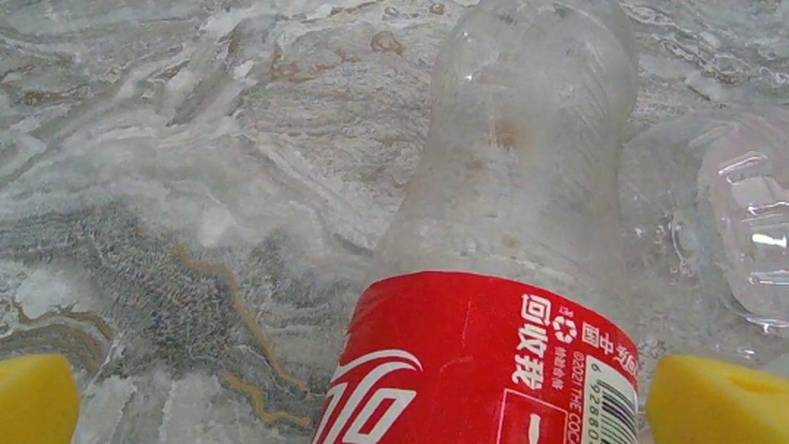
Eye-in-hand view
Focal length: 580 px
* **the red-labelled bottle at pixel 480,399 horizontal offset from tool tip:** 0.019 m right
